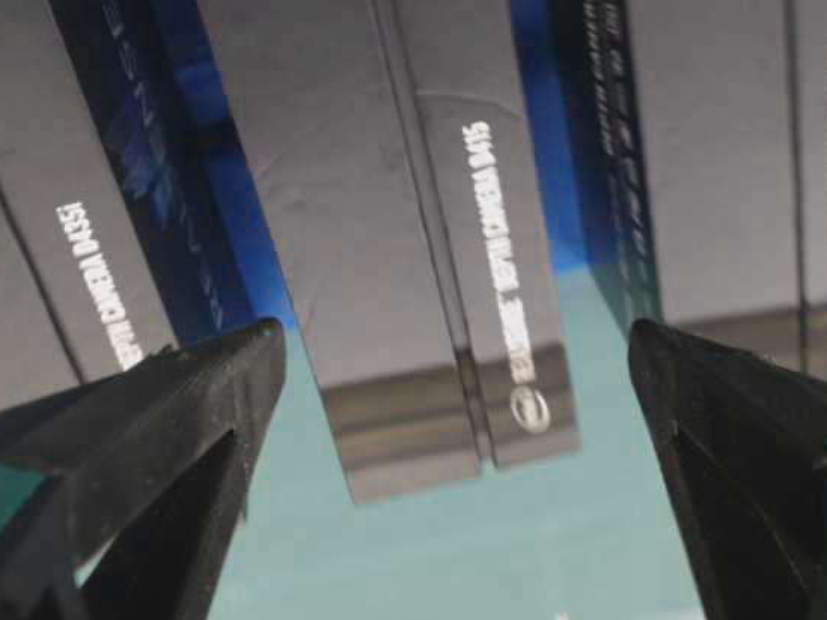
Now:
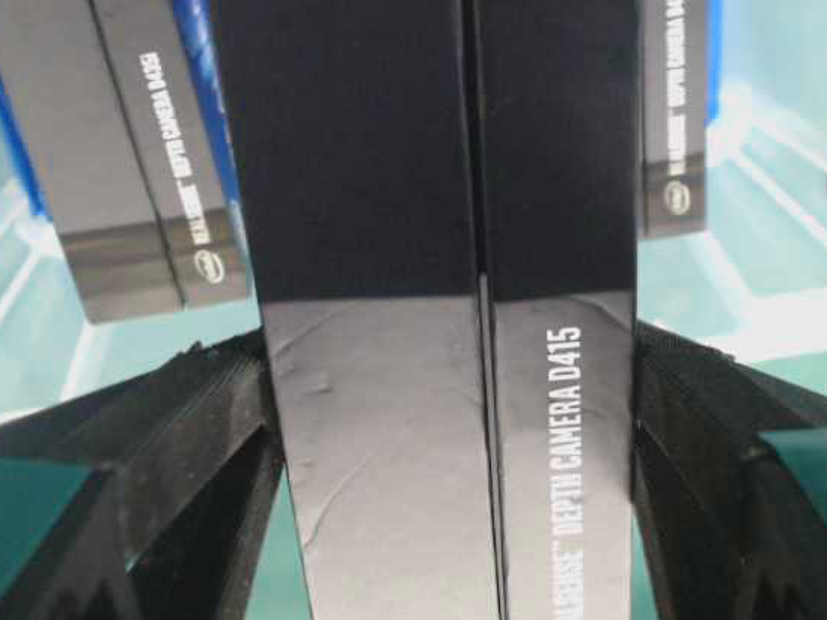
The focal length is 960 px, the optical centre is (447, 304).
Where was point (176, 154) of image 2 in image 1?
[123, 340]
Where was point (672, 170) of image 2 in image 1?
out of view
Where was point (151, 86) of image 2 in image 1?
[77, 250]
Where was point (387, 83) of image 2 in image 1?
out of view
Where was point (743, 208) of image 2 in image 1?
out of view
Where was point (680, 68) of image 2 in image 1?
out of view
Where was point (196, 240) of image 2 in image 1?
hidden
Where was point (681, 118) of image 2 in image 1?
out of view
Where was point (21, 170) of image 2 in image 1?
out of view
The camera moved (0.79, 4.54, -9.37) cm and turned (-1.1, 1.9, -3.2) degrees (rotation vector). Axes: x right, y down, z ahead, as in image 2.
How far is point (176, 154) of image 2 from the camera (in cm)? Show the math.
Same point in image 1: (123, 340)
Lens distortion: small
Corrected for the turn = (123, 340) rotated by (1.1, -1.9, 3.2) degrees = (86, 303)
Shift in y = 303 - 154 = 149 px
Pixels from centre = 303 - 304 = -1 px
Depth = (focal length * move down - pixels from centre * move ahead) / shift = (960 * 4.54 - (-1) * (-9.37)) / 149 = (4358.4 - 9.37) / 149 = 4349.03 / 149 = 29.2 cm
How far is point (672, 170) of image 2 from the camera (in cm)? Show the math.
Same point in image 1: out of view, so can't triangulate
Depth by eye: about 30.9 cm
